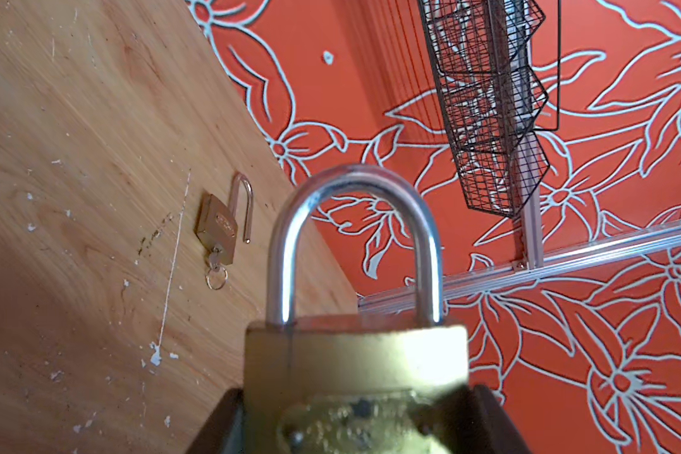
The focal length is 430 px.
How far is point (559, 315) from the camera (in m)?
0.86
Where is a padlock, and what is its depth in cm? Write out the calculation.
Position in the image: (356, 383)
Endpoints: (244, 359), (467, 359)
Size in the image = 467 − 244 = 223 px
Actual size ≈ 4.6 cm
Distance from the camera = focal length × actual size ÷ size in the image = 430 × 4.6 ÷ 223 = 8.9 cm
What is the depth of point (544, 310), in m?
0.87
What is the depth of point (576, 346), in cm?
81.0
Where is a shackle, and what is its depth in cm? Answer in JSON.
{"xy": [352, 177], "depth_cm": 9.9}
